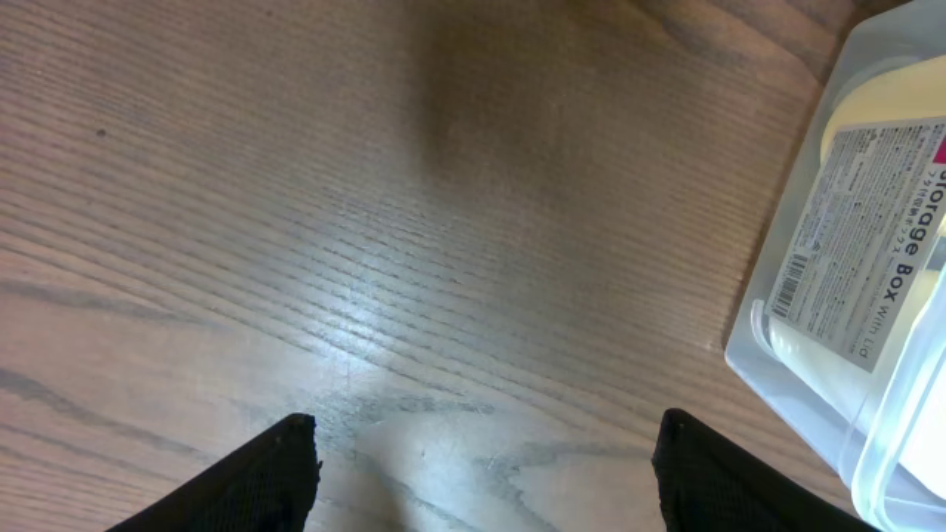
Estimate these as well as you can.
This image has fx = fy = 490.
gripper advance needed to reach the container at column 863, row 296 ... 7.1 cm
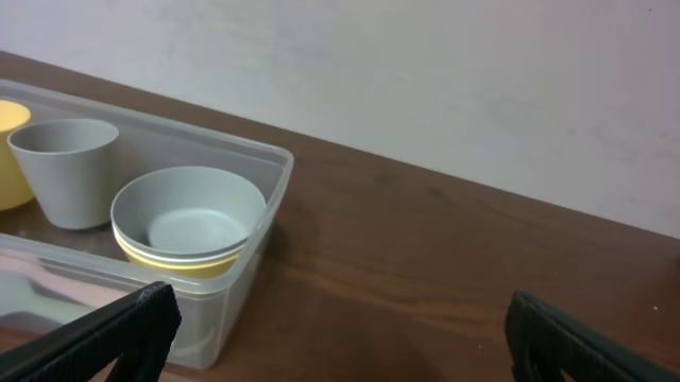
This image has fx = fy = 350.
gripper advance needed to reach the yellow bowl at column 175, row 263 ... 12.3 cm
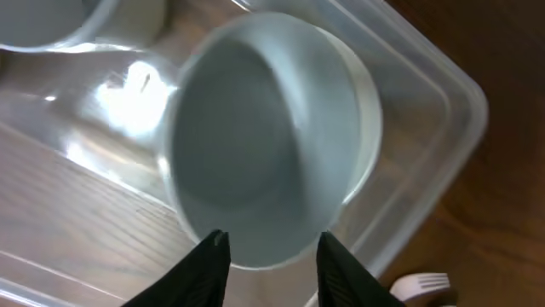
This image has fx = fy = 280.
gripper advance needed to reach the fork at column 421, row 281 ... 12.1 cm
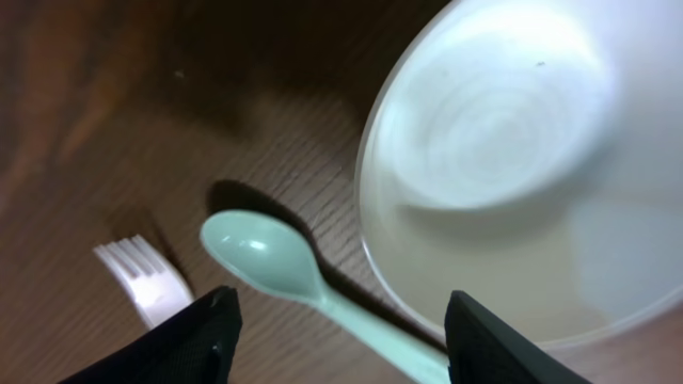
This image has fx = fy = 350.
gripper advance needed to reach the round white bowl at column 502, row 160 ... 6.0 cm
